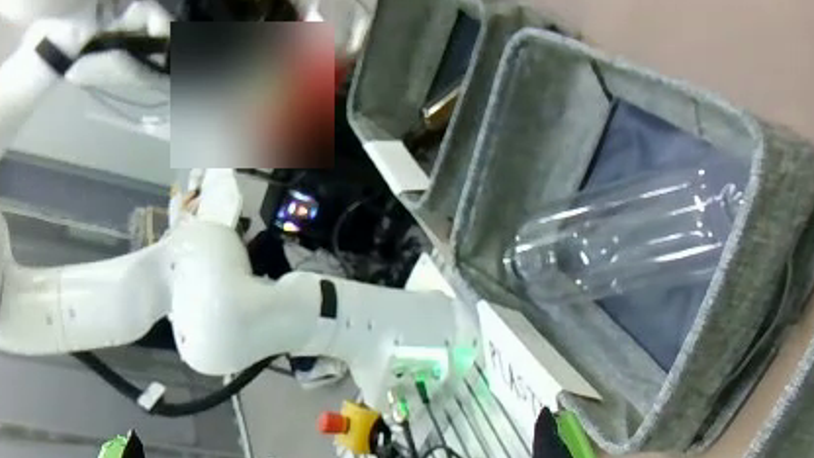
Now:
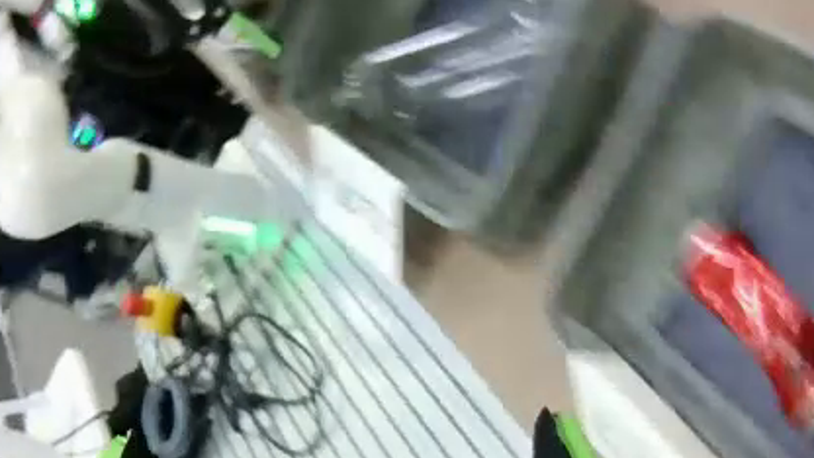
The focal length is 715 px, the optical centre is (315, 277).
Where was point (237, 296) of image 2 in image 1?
[428, 426]
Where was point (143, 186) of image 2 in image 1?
[330, 313]
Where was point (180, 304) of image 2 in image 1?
[376, 422]
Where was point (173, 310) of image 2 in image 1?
[368, 428]
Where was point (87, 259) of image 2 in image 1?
hidden
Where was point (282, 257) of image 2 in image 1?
[475, 384]
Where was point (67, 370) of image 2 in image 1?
out of view
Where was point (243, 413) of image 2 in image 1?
out of view
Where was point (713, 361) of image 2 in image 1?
out of view
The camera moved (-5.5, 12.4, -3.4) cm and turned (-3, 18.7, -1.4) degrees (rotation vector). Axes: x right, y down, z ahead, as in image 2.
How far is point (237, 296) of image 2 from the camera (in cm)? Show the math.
Match in image 1: (428, 426)
Lens distortion: small
With the camera's turn undone = (428, 426) rotated by (3, -18.7, 1.4) degrees = (189, 387)
Shift in y = 387 - 296 = 91 px
Pixels from centre = 387 - 277 = 110 px
Depth = (focal length * move down - pixels from centre * move ahead) / shift = (715 * 12.4 - 110 * (-3.4)) / 91 = (8866 - (-374)) / 91 = 9240 / 91 = 101.5 cm
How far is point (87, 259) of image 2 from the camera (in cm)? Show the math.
Match in image 1: hidden, so can't triangulate
Depth ~ 288.5 cm
